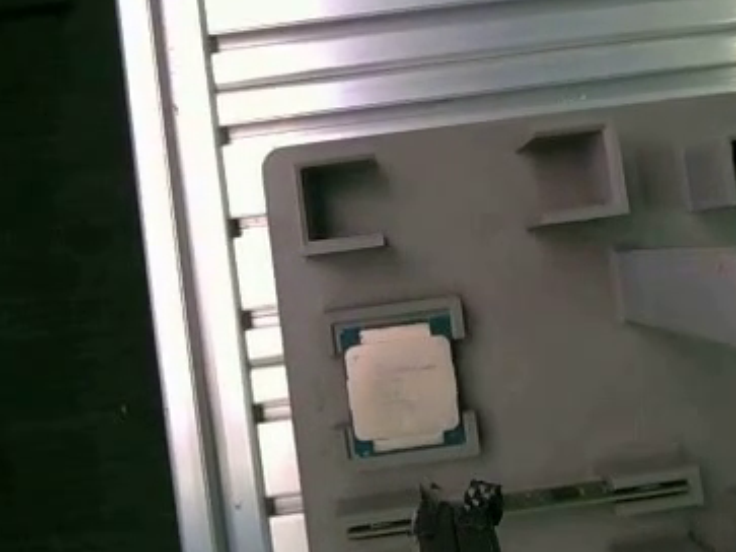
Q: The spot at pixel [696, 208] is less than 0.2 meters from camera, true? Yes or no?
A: no
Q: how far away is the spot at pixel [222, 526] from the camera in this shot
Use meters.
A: Around 0.354 meters.
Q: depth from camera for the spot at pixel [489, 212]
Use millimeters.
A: Around 339 millimeters.
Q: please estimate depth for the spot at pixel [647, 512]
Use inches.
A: It's about 12.5 inches away.
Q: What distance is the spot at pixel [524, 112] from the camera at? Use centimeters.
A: The camera is 34.6 centimeters from the spot at pixel [524, 112].
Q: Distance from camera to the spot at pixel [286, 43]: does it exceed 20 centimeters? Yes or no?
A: yes
